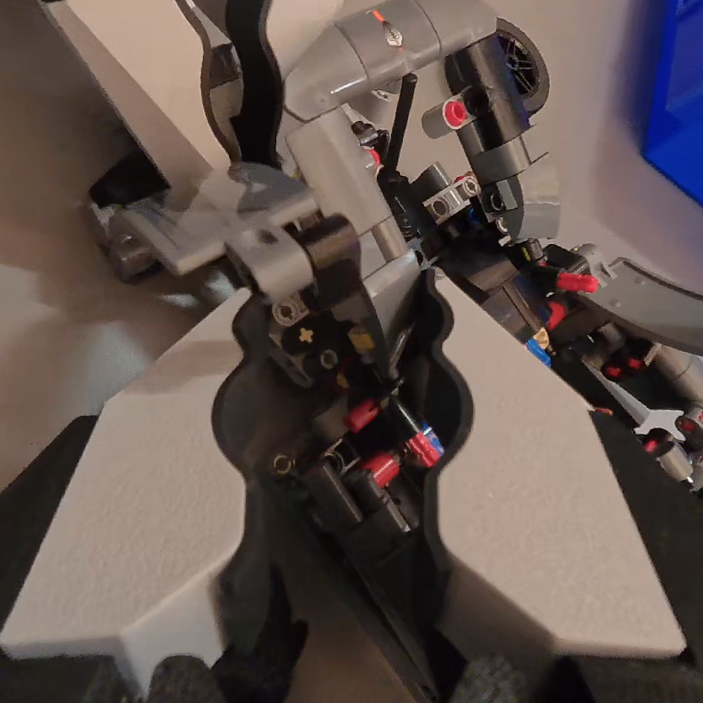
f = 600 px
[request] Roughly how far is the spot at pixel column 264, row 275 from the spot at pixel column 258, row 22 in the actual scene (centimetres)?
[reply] Roughly 5.4 cm in a straight line.
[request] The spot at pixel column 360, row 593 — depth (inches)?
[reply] Close to 5.7 in.
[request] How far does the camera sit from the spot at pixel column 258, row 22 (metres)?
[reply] That's 0.120 m.
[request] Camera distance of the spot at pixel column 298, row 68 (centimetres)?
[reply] 11.8 cm.
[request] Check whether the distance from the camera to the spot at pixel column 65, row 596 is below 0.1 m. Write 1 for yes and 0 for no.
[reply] 1
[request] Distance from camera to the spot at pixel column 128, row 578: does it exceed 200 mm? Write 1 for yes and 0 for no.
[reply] 0
